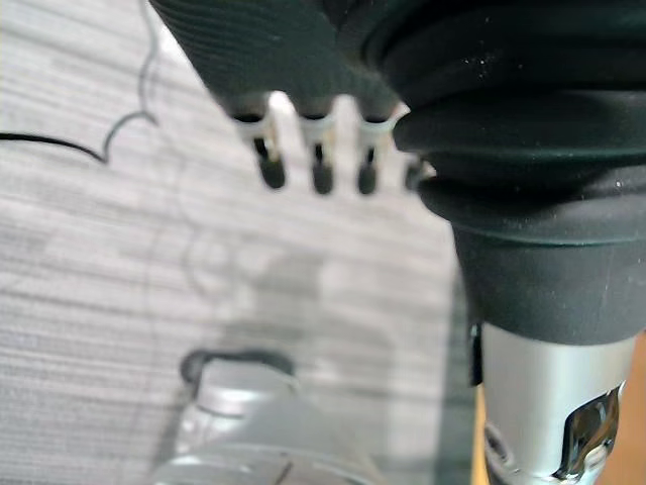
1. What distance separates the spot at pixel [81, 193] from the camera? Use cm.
51 cm
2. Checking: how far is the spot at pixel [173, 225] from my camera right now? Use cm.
55 cm
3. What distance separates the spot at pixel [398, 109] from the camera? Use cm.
12 cm
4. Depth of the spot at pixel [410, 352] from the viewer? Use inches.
26 in
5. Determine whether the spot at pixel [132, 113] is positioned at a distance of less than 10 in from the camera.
nope
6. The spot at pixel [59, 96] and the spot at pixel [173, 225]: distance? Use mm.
296 mm
